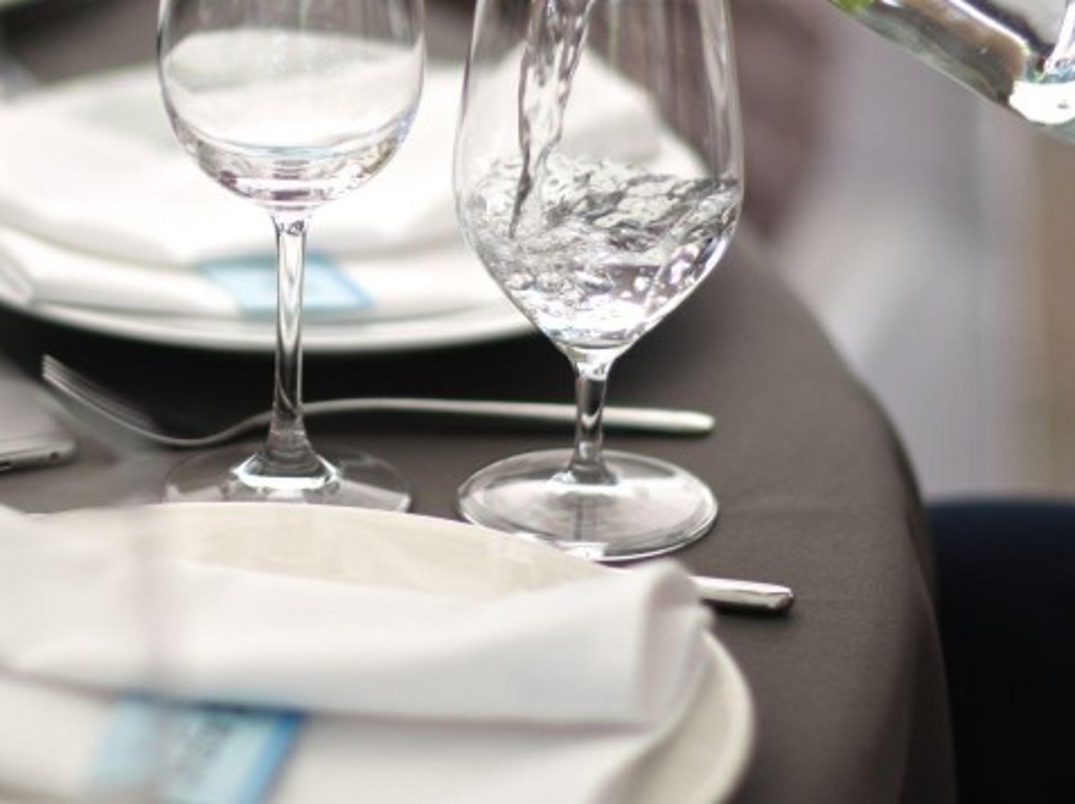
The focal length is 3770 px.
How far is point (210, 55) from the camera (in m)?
1.095
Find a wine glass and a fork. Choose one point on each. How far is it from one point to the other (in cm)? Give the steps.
Wine glass: pixel (289, 88), depth ≈ 109.4 cm
Fork: pixel (357, 406), depth ≈ 116.2 cm
Difference across the image ≈ 9.9 cm
Depth difference = 116.2 - 109.4 = 6.8 cm
Straight-line distance = √(difference across the image² + depth difference²) = √(9.9² + 6.8²) = 12.0 cm
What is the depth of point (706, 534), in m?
1.091
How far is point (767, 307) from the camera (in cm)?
123.6
